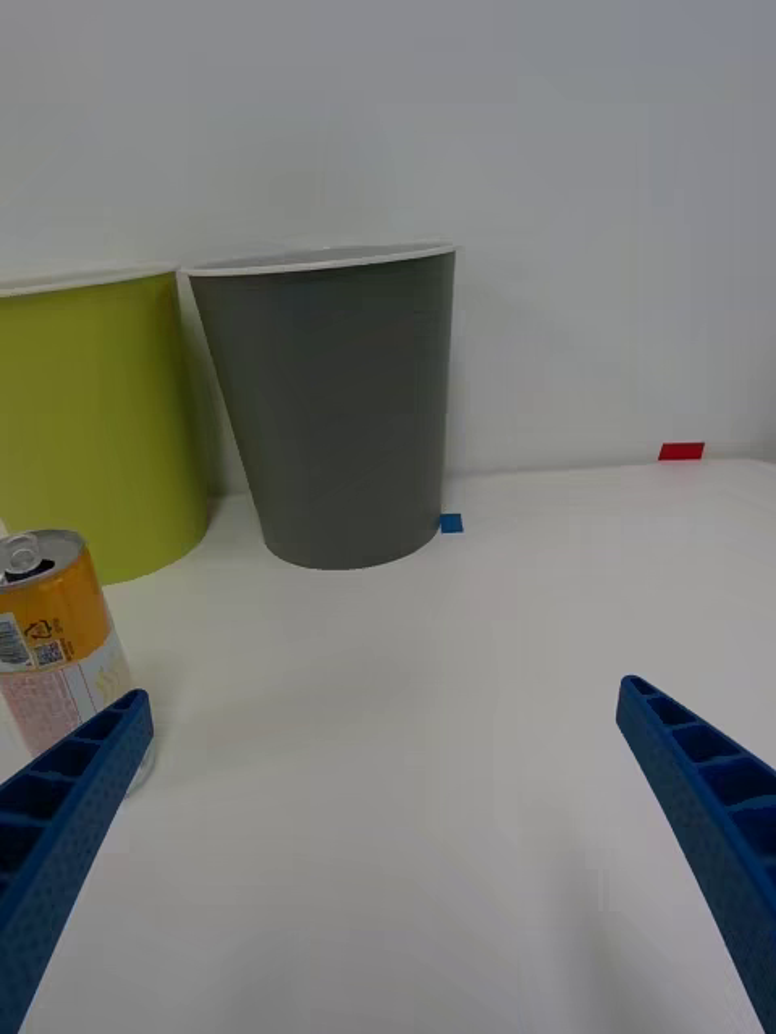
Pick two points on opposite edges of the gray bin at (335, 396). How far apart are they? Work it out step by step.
True span ~ 16.5 cm
Edges: (229, 413), (446, 404)
Span in the image = sqrt((446 - 229)**2 + (413 - 404)**2) = 217 px
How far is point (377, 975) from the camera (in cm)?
23.2
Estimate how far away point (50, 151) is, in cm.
52.8
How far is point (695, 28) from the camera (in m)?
0.490
